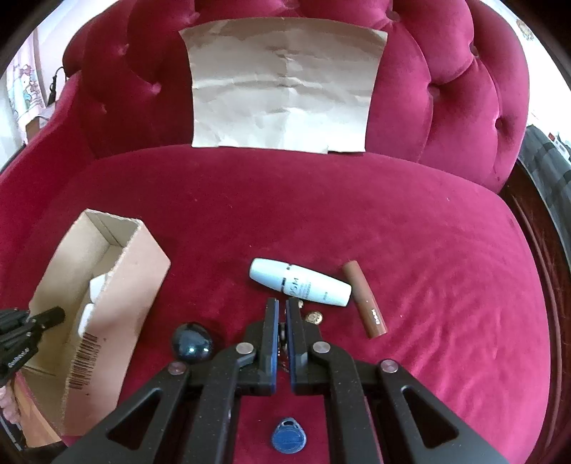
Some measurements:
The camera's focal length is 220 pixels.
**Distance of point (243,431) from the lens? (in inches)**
Roughly 5.2 in

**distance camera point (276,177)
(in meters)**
Roughly 0.289 m

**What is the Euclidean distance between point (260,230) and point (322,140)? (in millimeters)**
Roughly 199 mm

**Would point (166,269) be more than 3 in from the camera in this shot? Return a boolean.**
True

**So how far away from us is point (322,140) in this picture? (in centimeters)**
Roughly 32.5 cm

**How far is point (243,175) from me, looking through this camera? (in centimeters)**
Roughly 29.5 cm

